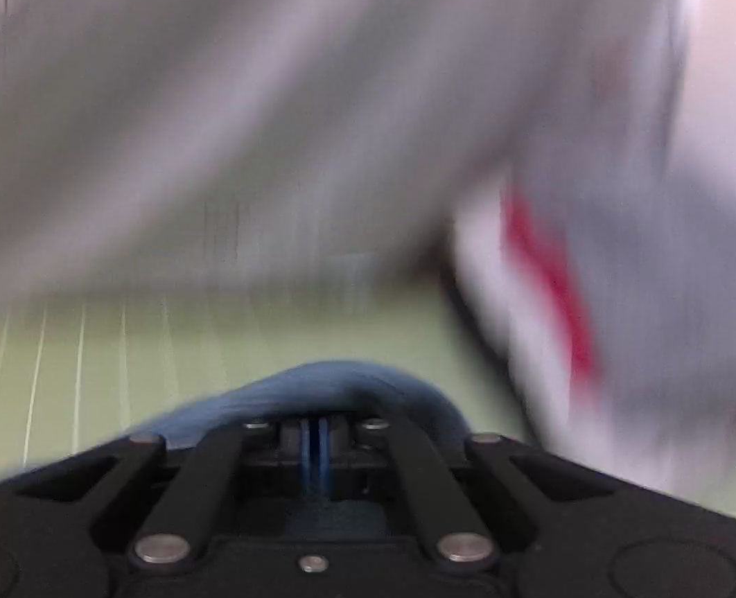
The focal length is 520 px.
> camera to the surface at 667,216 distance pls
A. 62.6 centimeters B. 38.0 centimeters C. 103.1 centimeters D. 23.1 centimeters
B
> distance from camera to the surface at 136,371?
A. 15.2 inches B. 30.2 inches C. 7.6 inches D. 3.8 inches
A
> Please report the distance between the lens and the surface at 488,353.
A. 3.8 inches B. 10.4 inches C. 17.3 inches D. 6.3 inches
C
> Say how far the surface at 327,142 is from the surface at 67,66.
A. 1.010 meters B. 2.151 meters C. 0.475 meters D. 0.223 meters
D
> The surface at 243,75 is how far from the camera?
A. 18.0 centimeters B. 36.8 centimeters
B
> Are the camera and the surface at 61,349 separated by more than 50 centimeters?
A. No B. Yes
A
